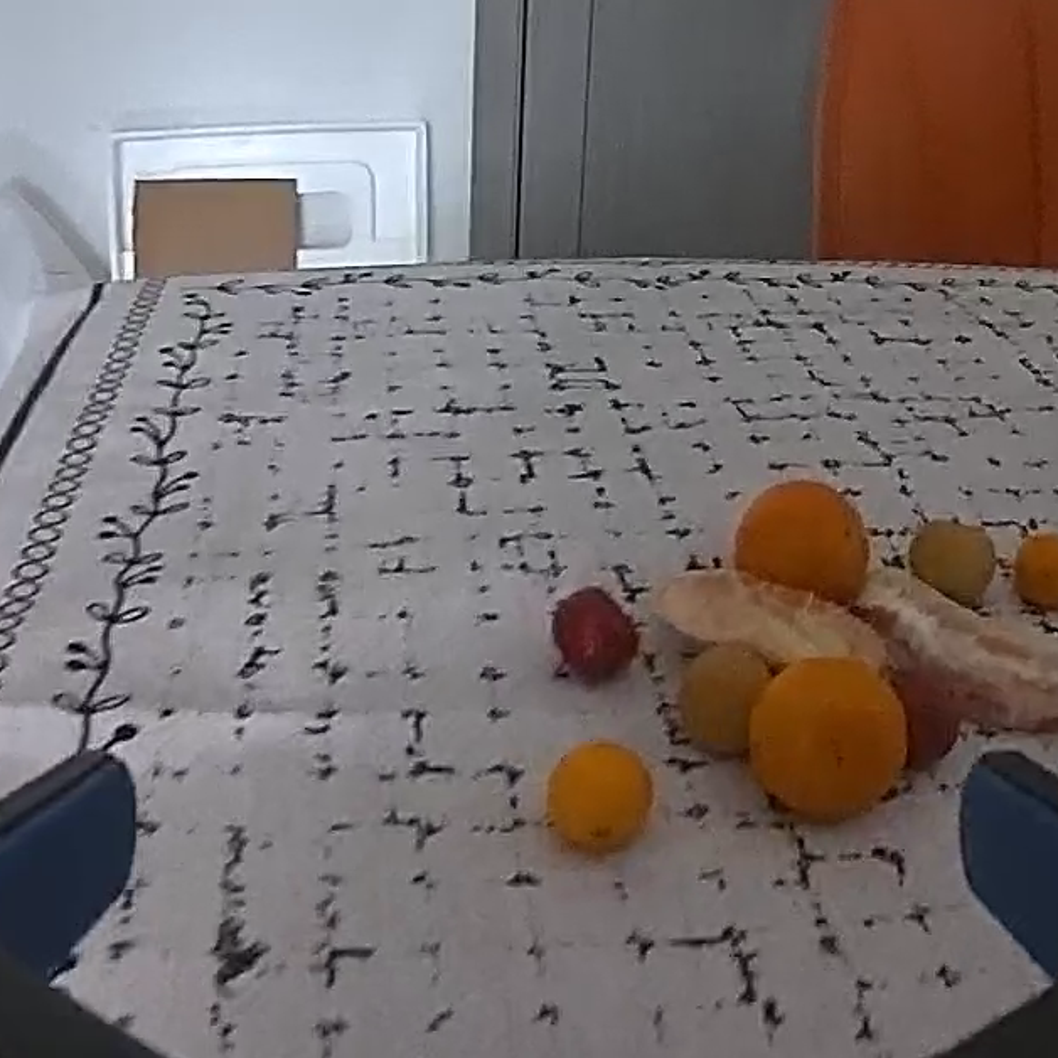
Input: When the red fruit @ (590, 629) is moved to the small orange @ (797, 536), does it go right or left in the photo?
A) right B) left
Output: A
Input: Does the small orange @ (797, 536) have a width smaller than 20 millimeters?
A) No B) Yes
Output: A
